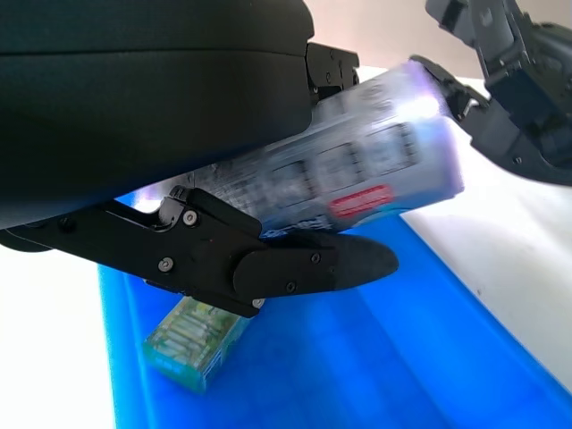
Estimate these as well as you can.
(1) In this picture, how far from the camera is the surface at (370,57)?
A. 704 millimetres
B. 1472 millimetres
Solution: A. 704 millimetres
